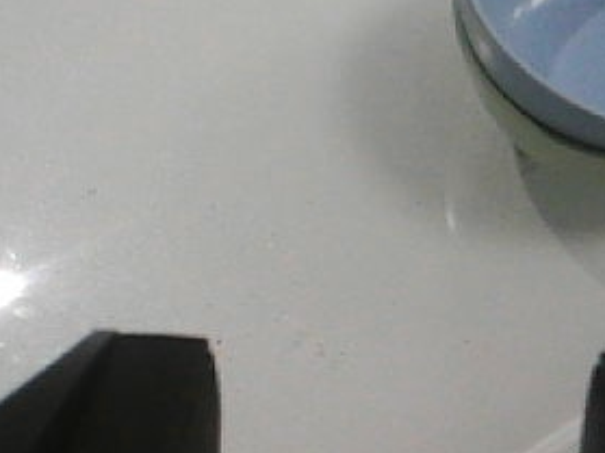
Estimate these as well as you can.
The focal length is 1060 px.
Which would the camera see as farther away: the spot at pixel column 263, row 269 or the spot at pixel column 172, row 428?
Farther: the spot at pixel column 263, row 269
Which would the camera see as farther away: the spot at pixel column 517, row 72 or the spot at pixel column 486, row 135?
Farther: the spot at pixel column 486, row 135
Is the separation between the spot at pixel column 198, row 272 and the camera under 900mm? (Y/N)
Y
